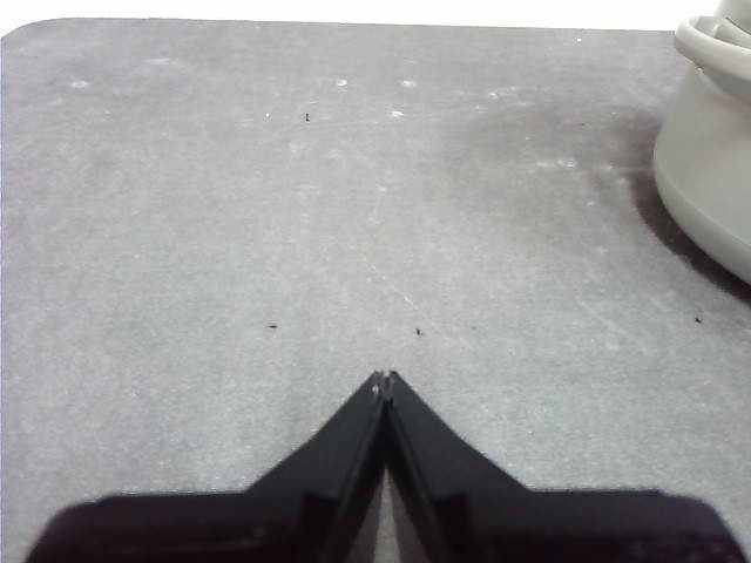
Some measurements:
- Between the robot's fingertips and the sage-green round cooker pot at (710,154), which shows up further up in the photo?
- In the photo, the sage-green round cooker pot at (710,154) appears further up.
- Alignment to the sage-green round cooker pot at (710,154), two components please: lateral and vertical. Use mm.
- Shift 170 mm to the right and 36 mm up.
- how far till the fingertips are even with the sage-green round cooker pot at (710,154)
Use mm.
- About 182 mm.
